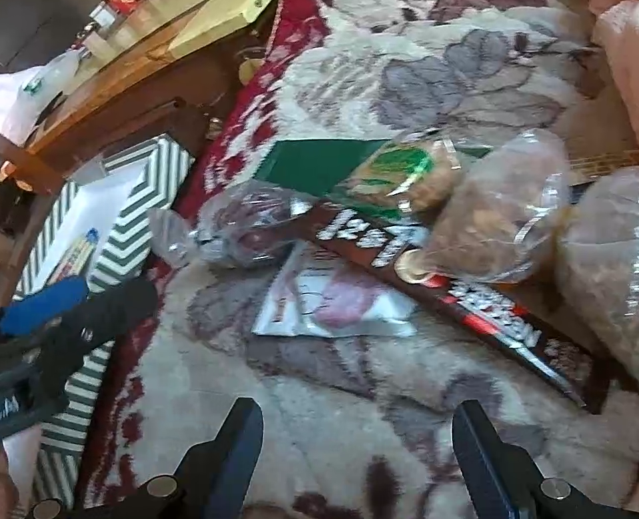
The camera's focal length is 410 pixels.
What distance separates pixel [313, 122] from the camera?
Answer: That's 286 mm.
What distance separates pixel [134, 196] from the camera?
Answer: That's 280 mm.
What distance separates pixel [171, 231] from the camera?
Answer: That's 210 mm.
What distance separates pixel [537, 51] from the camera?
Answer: That's 236 mm.
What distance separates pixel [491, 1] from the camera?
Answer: That's 294 mm.
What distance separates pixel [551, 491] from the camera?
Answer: That's 64 mm.
